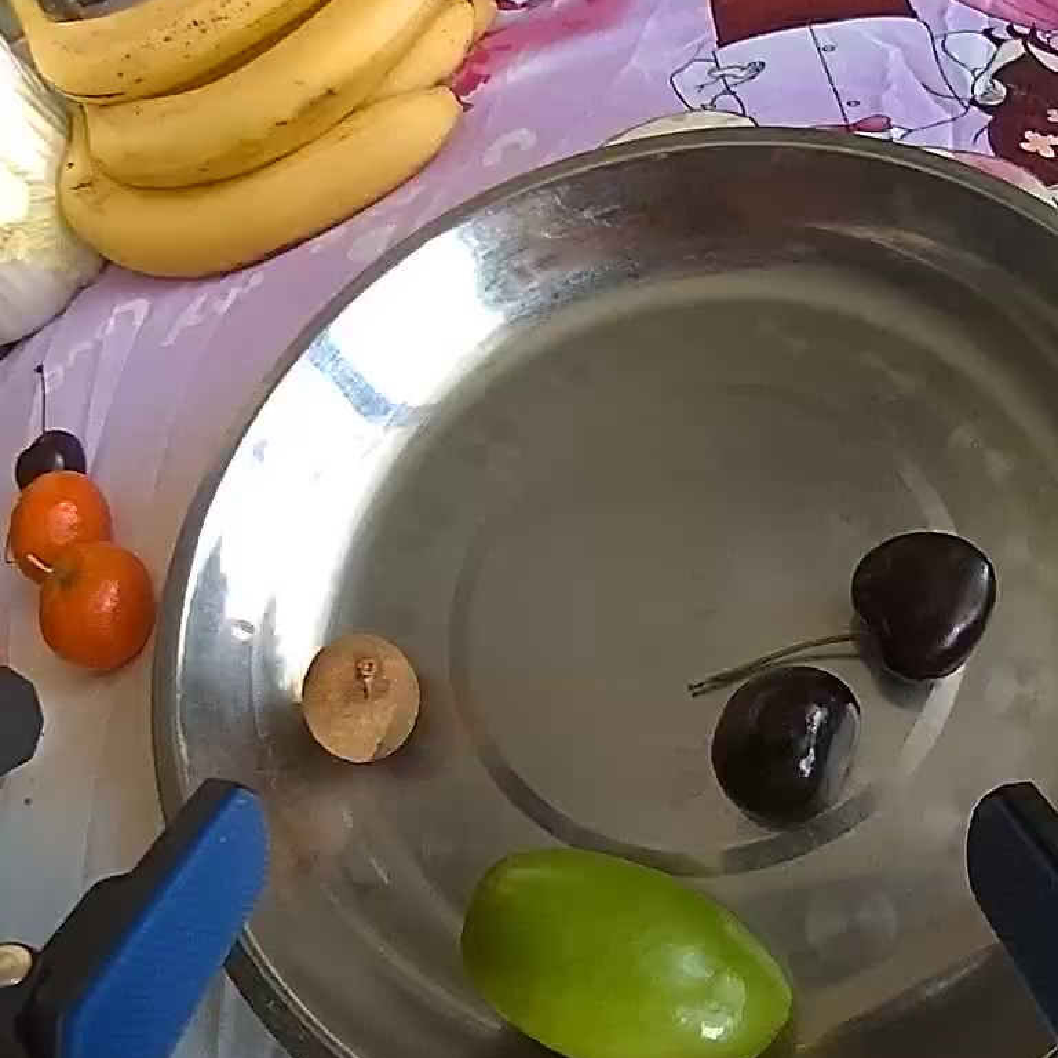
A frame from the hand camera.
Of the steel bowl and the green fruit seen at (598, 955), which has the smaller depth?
The green fruit
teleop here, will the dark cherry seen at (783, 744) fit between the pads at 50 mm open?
Yes
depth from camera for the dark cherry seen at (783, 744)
136 mm
